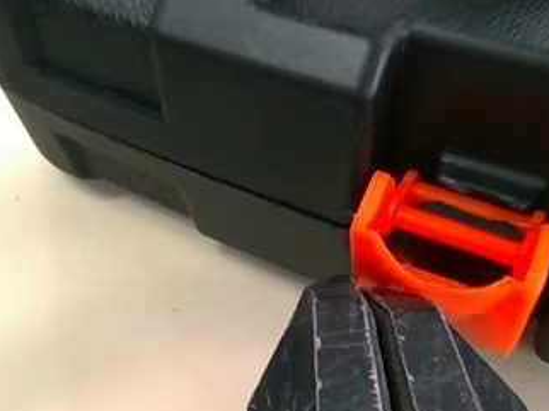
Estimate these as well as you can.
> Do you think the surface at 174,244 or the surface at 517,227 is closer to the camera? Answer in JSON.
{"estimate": "surface at 517,227"}
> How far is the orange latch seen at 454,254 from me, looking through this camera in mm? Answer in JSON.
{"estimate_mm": 109}
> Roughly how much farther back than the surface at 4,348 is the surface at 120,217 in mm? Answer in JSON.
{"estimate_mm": 24}
